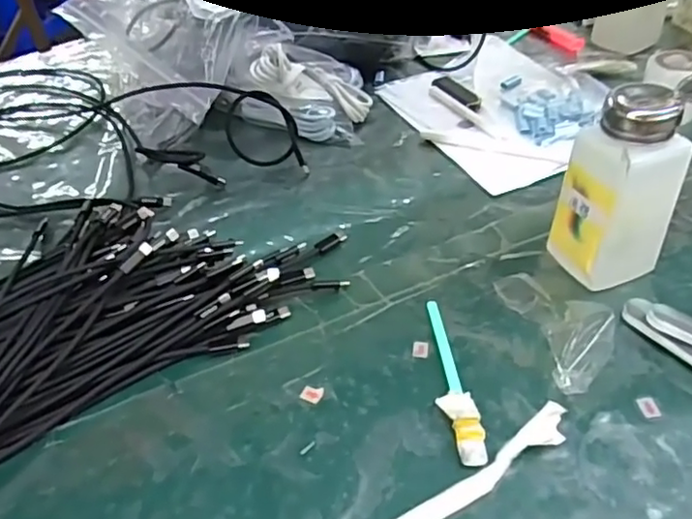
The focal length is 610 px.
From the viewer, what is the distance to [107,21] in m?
0.647

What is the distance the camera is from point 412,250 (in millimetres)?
458

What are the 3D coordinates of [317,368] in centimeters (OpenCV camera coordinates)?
(-1.8, 6.8, 38.1)

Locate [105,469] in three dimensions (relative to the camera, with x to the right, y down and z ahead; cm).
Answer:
(-13.6, 11.9, 33.8)

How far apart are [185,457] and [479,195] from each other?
30.7 cm

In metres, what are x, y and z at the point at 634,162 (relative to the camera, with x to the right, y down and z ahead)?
(0.164, -0.055, 0.354)

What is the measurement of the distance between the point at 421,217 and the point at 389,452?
0.693 ft

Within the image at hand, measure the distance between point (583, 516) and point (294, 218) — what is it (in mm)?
299

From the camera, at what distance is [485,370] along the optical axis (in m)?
0.371

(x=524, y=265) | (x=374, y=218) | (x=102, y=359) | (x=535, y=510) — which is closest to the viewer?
(x=535, y=510)

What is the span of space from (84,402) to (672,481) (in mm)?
329

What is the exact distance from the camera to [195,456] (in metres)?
0.340

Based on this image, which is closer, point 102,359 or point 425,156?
point 102,359

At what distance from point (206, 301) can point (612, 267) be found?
26.4 centimetres

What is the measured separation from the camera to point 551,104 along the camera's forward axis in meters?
0.584

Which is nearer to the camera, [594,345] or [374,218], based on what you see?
[594,345]

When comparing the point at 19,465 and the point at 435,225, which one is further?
the point at 435,225

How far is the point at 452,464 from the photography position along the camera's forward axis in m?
0.327

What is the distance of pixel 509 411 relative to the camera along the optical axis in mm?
350

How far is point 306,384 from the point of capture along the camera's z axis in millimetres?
372

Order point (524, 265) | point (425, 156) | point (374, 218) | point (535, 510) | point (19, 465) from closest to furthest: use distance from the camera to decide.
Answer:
point (535, 510) → point (19, 465) → point (524, 265) → point (374, 218) → point (425, 156)

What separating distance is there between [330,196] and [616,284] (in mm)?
233

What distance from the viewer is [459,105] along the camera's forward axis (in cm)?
60.4
